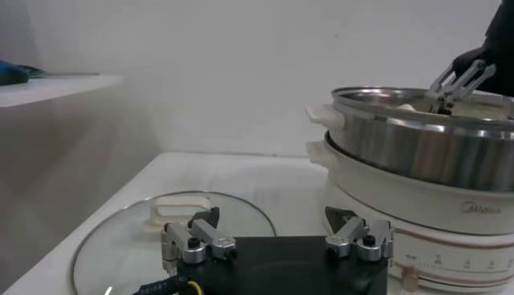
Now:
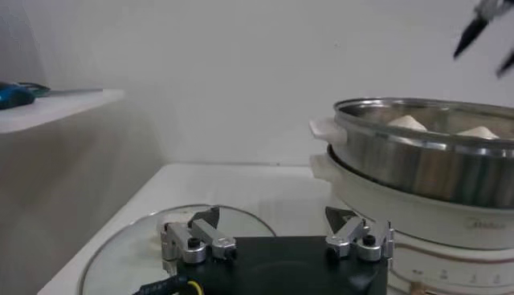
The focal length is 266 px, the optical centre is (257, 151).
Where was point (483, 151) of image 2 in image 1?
[482, 133]
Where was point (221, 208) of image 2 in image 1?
[216, 194]
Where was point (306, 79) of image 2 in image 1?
[305, 69]
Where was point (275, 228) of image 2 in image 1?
[272, 218]
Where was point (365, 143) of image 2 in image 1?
[363, 126]
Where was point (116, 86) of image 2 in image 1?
[113, 71]
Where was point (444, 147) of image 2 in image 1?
[442, 129]
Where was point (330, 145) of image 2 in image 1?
[328, 132]
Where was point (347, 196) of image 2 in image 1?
[343, 182]
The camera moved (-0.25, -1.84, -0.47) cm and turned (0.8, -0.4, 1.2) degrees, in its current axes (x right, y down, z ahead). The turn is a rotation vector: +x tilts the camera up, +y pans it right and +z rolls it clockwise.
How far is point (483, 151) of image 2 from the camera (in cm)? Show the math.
In image 1: (482, 133)
Lens distortion: small
Corrected for the turn = (482, 133) rotated by (-0.8, 0.4, -1.2) degrees = (485, 132)
Parallax in y = 132 - 151 = -19 px
Pixels from centre = 132 - 151 = -19 px
Depth = (focal length * move down - pixels from centre * move ahead) / parallax = (266 * (-1.84) - (-19) * (-0.47)) / (-19) = (-489.44 - 8.93) / (-19) = -498.37 / (-19) = 26.2 cm
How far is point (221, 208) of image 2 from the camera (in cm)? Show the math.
In image 1: (216, 194)
Lens distortion: small
Corrected for the turn = (216, 194) rotated by (-0.8, 0.4, -1.2) degrees = (219, 199)
Parallax in y = 199 - 208 = -9 px, too small to triangulate
Estimated depth ≈ 54.6 cm
